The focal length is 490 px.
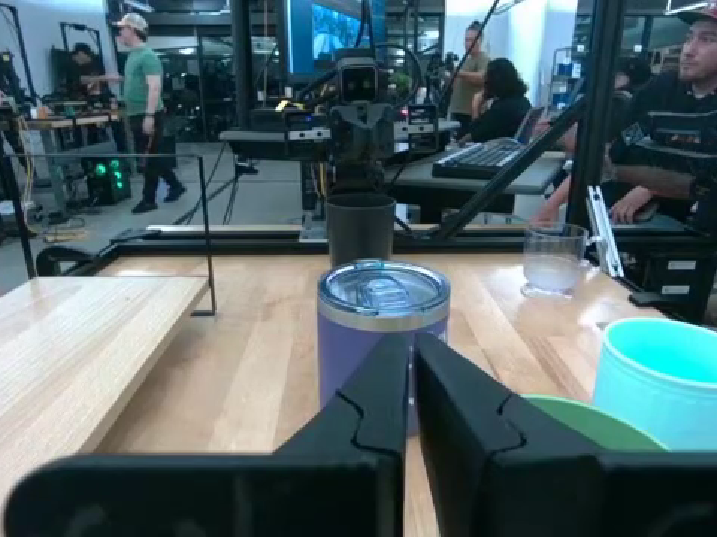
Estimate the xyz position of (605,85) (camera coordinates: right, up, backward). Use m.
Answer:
(0.351, 0.260, -0.680)

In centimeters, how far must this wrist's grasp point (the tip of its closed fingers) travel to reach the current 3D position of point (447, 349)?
1.6

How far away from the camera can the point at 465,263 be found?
711mm

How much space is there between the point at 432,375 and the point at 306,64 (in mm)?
1166

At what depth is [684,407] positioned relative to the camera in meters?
0.26

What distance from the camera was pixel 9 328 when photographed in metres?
0.42

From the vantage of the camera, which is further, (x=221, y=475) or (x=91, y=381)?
(x=91, y=381)

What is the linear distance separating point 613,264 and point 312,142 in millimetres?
457

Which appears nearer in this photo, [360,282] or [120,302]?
[360,282]

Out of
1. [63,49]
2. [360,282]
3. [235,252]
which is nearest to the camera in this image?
[360,282]

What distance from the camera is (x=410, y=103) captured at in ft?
1.93

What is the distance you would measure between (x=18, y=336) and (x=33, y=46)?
4.96 metres

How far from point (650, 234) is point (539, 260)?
1.088 feet

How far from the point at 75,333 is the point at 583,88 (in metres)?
0.72

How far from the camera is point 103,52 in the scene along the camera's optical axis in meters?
4.57

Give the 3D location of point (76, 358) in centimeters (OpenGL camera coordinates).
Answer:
(-21.8, -7.0, -37.4)

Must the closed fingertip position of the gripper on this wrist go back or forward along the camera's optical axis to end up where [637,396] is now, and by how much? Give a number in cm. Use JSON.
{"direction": "forward", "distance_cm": 17.1}

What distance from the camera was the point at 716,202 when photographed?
76.9cm

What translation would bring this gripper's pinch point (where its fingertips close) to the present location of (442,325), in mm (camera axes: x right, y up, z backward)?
(49, -21, -235)

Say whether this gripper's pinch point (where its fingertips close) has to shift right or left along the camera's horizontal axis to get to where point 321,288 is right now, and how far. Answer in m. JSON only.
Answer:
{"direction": "left", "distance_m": 0.038}

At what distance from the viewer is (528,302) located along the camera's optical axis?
582mm

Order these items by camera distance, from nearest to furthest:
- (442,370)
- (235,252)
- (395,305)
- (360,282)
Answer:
(442,370)
(395,305)
(360,282)
(235,252)

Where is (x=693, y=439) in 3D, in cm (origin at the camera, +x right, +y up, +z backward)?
(19.1, -9.7, -26.8)

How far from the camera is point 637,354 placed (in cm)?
33.5

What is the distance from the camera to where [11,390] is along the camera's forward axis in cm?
33.4

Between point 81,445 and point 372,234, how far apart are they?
31.1cm

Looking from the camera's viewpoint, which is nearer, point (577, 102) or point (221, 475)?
point (221, 475)
